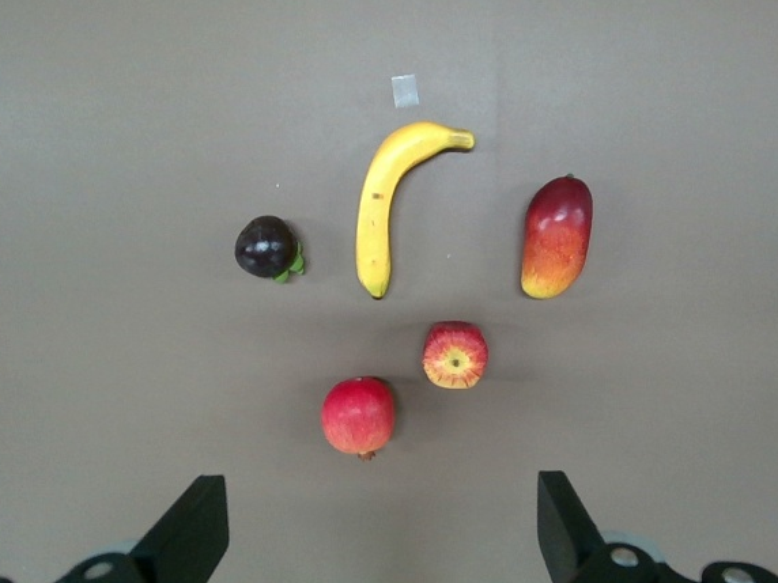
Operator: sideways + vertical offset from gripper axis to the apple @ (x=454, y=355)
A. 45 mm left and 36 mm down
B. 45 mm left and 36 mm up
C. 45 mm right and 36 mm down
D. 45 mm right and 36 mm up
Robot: C
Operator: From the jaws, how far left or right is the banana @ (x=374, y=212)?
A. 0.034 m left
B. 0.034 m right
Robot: A
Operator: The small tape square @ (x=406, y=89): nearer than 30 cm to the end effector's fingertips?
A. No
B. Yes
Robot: A
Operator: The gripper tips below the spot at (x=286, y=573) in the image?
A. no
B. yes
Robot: A
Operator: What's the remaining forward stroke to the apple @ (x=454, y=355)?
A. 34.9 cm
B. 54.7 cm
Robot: A
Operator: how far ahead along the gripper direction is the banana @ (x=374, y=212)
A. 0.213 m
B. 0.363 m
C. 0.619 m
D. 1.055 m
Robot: B
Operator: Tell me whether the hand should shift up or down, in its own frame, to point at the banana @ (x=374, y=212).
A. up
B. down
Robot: A
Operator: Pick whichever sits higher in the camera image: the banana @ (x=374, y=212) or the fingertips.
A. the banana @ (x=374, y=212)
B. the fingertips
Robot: A
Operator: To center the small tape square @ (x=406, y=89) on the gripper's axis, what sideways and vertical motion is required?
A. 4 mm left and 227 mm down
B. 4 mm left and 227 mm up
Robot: B
